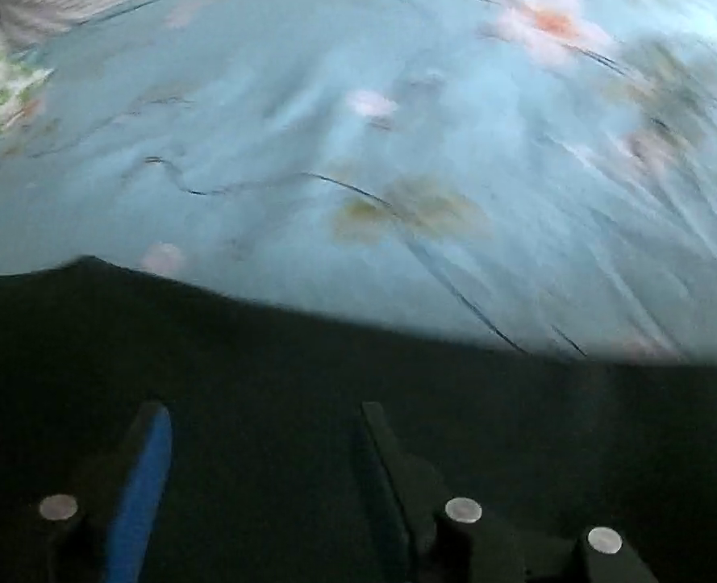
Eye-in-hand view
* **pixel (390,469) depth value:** 92 millimeters
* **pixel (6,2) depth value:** 540 millimeters
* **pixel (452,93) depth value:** 318 millimeters
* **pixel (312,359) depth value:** 194 millimeters
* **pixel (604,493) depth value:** 142 millimeters
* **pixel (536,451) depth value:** 158 millimeters
